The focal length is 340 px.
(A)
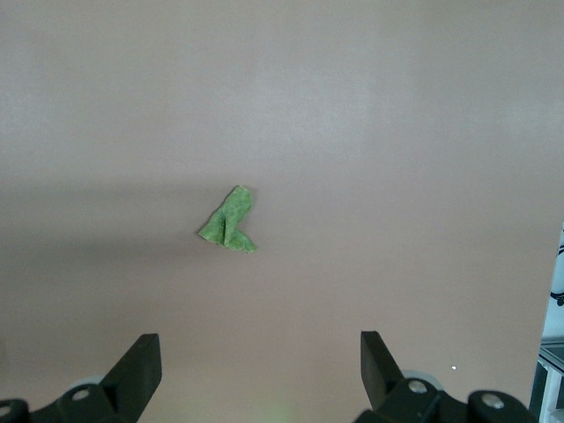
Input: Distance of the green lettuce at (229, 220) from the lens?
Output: Approximately 57.3 centimetres.
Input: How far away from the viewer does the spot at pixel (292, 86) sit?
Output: It's 55.8 centimetres away.
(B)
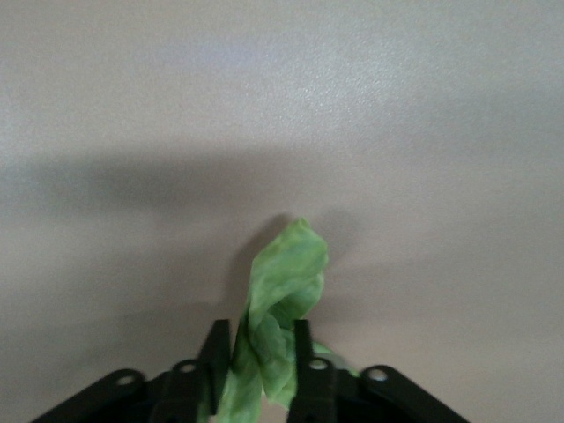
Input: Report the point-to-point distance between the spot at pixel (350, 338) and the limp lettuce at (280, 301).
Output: Roughly 5.4 centimetres.
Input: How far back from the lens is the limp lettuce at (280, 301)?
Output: Approximately 15.2 centimetres.
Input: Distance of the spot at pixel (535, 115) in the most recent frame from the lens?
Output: Approximately 16.0 centimetres.
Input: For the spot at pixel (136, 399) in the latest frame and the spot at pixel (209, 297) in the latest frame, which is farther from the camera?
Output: That would be the spot at pixel (209, 297) in the latest frame.
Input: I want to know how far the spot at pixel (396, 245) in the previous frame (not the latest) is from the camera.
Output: Close to 63.7 centimetres.
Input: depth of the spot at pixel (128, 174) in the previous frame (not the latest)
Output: That's 55.9 centimetres.
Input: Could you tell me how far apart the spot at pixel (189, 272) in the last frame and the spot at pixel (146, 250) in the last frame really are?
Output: Close to 2.3 centimetres.
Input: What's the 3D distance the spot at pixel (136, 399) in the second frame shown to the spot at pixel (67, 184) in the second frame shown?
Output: Around 9.8 centimetres.
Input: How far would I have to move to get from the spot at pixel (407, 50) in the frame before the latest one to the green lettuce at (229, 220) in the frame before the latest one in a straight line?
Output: Looks like 41.2 centimetres.
